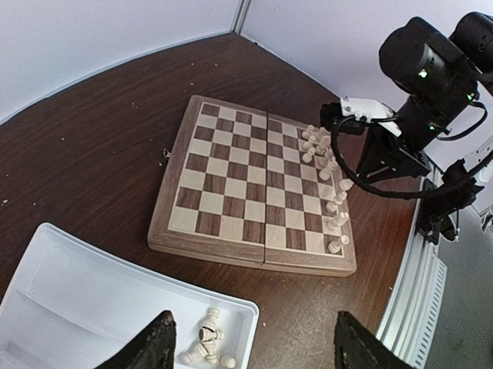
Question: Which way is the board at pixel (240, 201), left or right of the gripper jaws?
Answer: left

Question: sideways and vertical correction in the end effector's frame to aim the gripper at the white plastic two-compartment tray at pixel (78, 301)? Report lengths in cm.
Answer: left: 20.2, down: 12.2

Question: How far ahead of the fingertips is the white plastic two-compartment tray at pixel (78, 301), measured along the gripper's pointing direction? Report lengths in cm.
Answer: 9.4

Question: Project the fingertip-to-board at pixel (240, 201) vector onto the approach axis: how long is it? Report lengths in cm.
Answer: 24.8

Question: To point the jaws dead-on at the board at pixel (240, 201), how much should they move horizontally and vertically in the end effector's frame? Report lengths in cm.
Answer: left: 2.1, down: 6.8

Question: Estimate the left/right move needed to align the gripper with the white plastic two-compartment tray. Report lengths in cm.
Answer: left: 20.2

